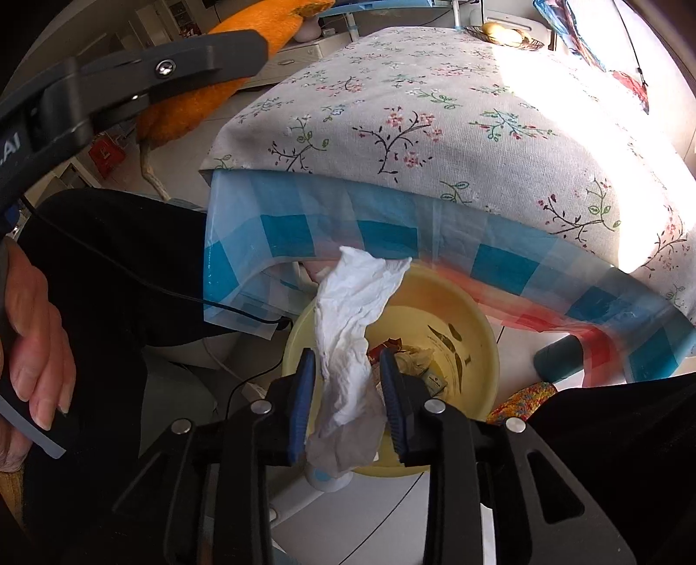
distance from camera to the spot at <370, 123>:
14 cm.
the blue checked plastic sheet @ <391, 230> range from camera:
23 cm.
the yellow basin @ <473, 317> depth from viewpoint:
25 cm.
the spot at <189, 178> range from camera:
108 cm.
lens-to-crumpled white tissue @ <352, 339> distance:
13 cm.
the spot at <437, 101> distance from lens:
14 cm.
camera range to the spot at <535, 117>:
12 cm.
